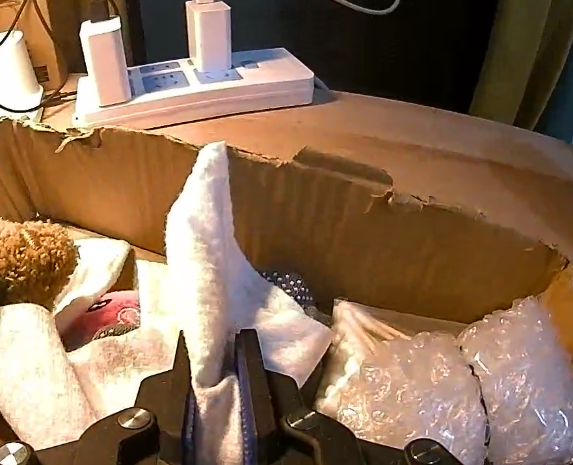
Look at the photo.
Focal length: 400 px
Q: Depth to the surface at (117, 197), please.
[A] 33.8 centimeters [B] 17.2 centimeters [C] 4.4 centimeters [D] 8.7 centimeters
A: [B] 17.2 centimeters
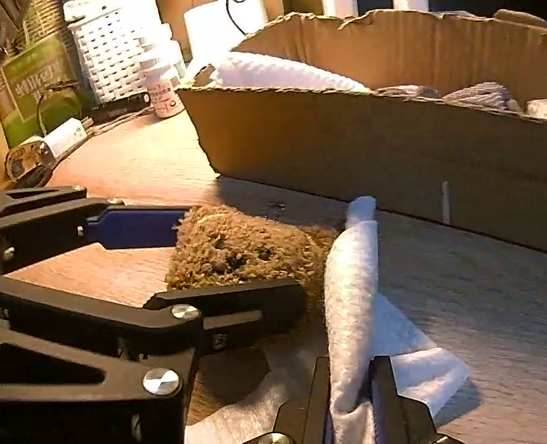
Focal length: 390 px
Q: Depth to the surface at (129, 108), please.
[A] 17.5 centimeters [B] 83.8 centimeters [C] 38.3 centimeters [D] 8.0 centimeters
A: [C] 38.3 centimeters
